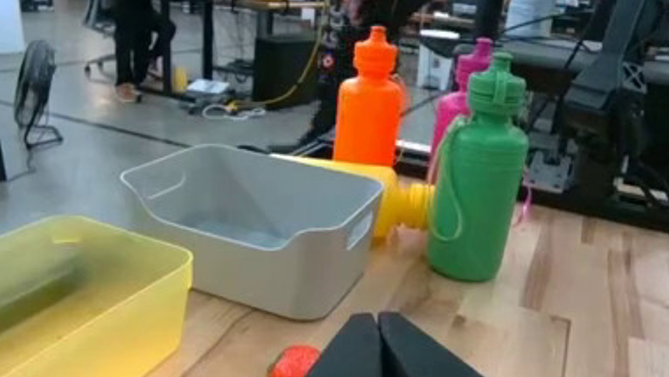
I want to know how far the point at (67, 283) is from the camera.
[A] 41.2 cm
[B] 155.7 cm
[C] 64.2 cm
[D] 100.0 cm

A

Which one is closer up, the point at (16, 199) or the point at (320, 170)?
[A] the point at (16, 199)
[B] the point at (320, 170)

B

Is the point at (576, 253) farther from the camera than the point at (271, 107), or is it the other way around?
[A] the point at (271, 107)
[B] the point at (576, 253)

A

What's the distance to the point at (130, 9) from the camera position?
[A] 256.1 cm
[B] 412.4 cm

B

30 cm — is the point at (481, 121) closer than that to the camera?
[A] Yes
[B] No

B

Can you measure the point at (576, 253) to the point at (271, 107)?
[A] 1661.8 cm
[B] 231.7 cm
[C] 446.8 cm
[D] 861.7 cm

C

